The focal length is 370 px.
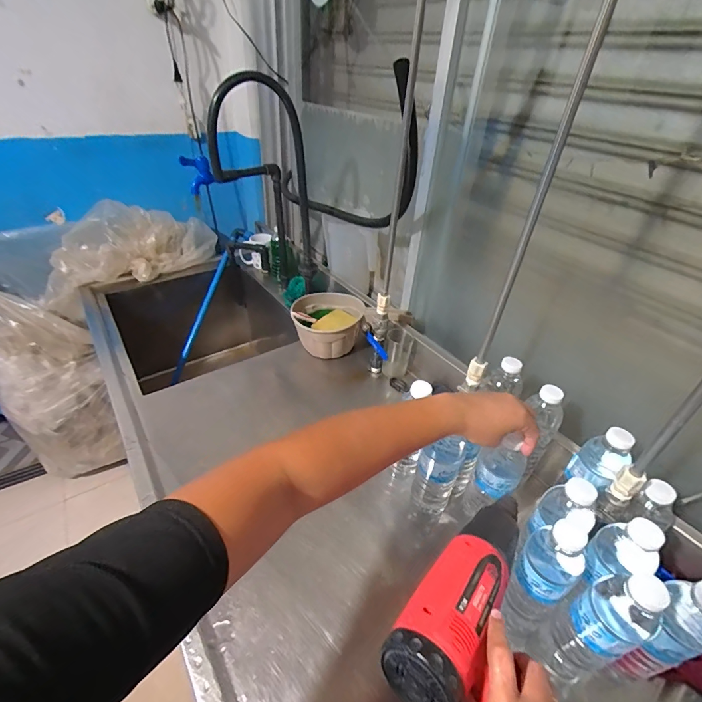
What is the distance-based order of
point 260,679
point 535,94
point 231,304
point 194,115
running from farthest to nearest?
point 231,304, point 194,115, point 535,94, point 260,679

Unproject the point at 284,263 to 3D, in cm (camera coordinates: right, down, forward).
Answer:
(-20.3, -26.6, 113.9)

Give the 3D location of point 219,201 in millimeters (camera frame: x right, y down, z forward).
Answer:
(-449, -510, 1280)

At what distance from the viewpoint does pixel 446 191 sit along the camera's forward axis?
76.8cm

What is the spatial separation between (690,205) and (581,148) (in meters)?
0.238

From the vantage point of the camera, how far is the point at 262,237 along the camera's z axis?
1241 mm

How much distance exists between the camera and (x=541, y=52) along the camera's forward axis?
0.726 metres

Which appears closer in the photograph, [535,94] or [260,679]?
[260,679]

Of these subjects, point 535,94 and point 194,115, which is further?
point 194,115

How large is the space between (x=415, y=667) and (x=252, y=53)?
139.4 centimetres

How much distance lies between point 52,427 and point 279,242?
96.8cm

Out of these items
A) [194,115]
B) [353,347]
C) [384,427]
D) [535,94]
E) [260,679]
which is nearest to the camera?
[384,427]

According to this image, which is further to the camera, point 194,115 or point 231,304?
point 231,304

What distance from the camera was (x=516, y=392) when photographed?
61.4 cm

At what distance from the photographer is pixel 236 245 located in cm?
123.8

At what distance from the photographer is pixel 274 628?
492 mm

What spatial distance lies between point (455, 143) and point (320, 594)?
79.8cm

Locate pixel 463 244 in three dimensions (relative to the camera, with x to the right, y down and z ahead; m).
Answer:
(0.253, -0.238, 0.841)

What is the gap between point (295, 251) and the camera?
1.131 meters

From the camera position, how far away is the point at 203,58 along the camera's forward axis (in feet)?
3.505

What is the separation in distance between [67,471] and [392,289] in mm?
1363

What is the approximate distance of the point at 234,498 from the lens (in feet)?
0.880

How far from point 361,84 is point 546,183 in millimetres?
1138
